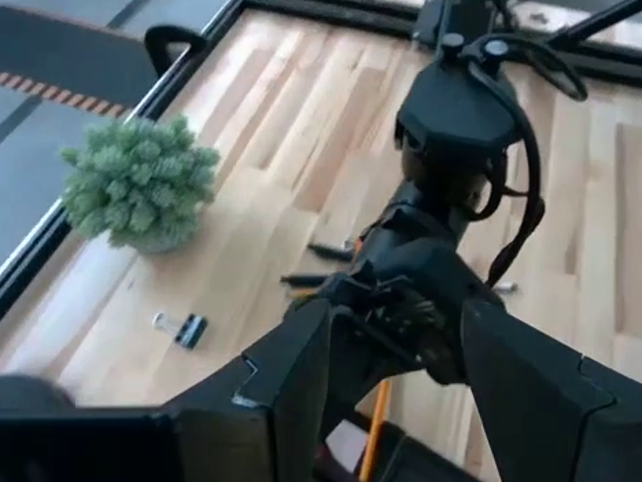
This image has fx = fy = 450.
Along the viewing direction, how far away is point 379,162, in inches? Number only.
23.1
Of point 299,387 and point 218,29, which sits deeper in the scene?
point 218,29
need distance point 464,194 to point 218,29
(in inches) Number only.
24.5
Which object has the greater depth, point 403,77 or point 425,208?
point 403,77
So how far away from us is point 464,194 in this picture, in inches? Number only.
10.3
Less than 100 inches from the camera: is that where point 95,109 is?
yes
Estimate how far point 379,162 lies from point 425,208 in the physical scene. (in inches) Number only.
13.0
